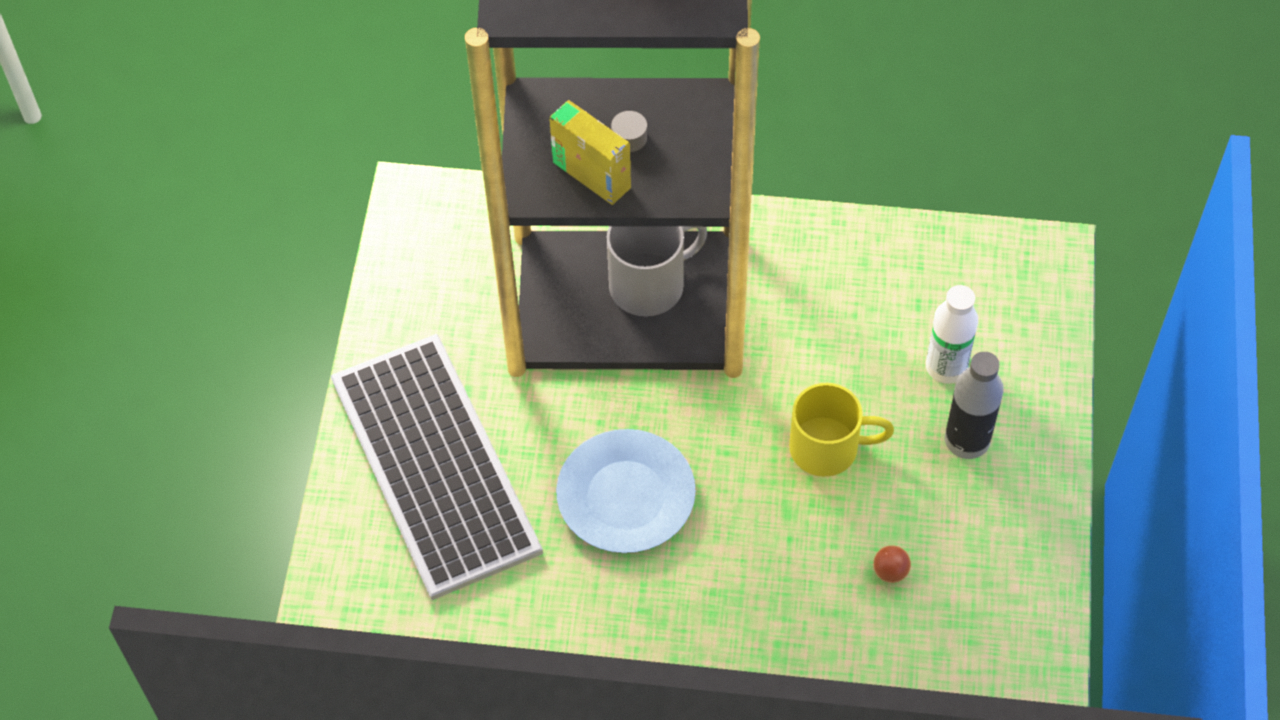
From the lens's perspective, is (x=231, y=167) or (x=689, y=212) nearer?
(x=689, y=212)

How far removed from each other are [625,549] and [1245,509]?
642 mm

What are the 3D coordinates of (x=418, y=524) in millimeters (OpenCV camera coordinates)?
(-239, 178, 2366)

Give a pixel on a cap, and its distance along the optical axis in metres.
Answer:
(631, 128), 2.251 metres

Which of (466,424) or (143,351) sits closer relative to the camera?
(466,424)

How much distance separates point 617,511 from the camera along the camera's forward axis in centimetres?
238.2

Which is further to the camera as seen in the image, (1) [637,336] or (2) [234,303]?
(2) [234,303]

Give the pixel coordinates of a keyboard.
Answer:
(436,467)

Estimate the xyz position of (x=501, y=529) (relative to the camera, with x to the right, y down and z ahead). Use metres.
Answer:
(-0.149, 0.182, 2.359)

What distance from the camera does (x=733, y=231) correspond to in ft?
7.30

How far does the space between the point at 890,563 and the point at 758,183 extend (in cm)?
120.7

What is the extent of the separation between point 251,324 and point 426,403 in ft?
3.01

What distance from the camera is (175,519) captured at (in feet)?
10.24

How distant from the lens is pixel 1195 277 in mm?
2557

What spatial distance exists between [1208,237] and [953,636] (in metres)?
0.57

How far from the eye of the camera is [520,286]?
2.52 m

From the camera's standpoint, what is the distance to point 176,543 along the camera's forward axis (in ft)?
10.18

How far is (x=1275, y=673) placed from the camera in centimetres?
297.8

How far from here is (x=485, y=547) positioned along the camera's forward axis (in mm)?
2351
